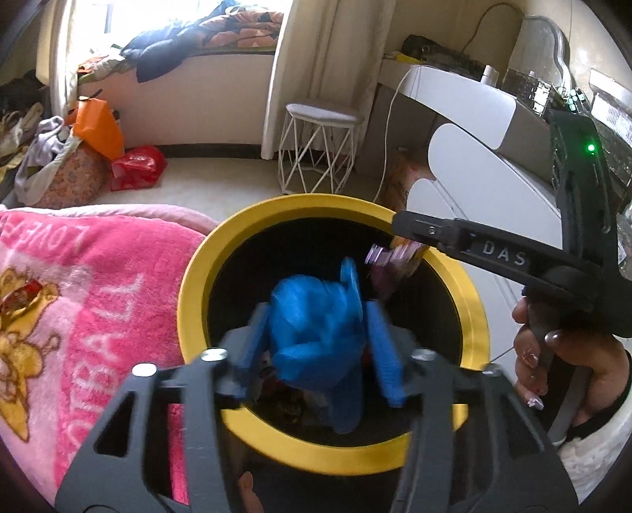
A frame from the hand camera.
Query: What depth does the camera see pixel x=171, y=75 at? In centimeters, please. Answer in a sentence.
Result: Pixel x=171, y=75 has a depth from the camera of 87.8 cm.
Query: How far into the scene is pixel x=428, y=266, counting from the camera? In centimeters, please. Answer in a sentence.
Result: In camera coordinates, pixel x=428, y=266 has a depth of 25.4 cm.
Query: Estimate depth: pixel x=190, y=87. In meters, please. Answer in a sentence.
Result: From where the picture was taken, pixel x=190, y=87 is about 0.966 m away.
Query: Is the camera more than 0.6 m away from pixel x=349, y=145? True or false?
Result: True
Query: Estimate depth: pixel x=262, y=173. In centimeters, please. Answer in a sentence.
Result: Pixel x=262, y=173 is at a depth of 127.1 cm.
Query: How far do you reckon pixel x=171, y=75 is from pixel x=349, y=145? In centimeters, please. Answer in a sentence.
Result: Pixel x=171, y=75 and pixel x=349, y=145 are 106.1 cm apart.
